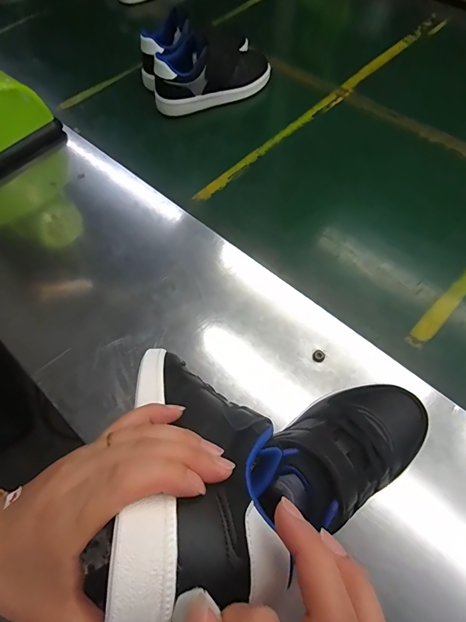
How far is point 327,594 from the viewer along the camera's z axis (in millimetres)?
139

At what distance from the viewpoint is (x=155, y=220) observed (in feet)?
1.54

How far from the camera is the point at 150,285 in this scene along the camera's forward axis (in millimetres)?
426

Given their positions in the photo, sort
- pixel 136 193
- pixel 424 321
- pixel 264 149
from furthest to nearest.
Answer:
1. pixel 264 149
2. pixel 136 193
3. pixel 424 321

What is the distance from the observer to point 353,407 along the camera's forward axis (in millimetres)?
299

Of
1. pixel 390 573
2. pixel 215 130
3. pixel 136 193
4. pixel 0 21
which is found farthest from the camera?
pixel 0 21

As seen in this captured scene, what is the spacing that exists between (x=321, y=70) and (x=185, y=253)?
90.6 cm

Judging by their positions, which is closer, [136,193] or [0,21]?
[136,193]

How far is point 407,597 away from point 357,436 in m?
0.13

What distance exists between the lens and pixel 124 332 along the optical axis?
0.40 m

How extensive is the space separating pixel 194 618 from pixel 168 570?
2.0 centimetres

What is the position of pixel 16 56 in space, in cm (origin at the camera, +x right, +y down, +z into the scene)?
(-47.0, -55.4, 79.0)

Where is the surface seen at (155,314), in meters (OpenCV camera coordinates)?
(-0.087, 0.004, 0.406)

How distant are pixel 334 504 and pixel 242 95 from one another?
2.065 feet

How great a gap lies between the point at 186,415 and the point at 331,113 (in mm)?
568

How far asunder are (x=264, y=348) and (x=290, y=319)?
4.5cm

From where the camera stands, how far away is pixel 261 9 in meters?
0.90

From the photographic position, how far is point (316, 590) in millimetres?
140

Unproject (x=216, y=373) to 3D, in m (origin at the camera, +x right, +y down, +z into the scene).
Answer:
(-0.017, 0.064, 0.368)

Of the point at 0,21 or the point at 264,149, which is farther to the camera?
the point at 0,21

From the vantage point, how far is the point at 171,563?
0.509 ft

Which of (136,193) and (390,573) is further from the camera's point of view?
(136,193)

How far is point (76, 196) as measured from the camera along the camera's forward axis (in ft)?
1.67
